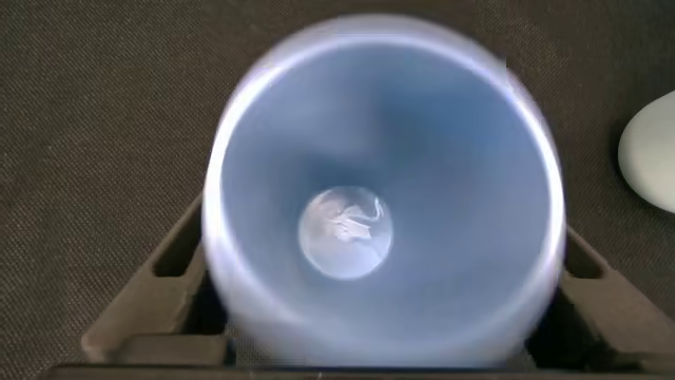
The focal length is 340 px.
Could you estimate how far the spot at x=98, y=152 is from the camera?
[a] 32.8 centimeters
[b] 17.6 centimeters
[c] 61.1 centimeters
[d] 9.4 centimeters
[b] 17.6 centimeters

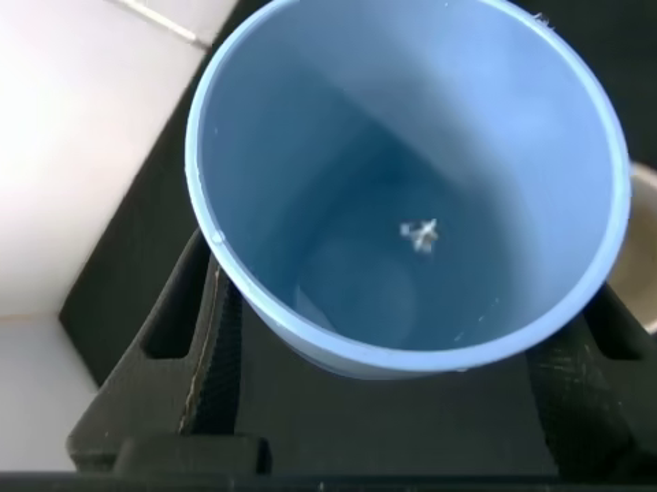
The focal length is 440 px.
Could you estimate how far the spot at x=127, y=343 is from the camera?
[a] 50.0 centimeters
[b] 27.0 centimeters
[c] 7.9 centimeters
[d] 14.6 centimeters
[a] 50.0 centimeters

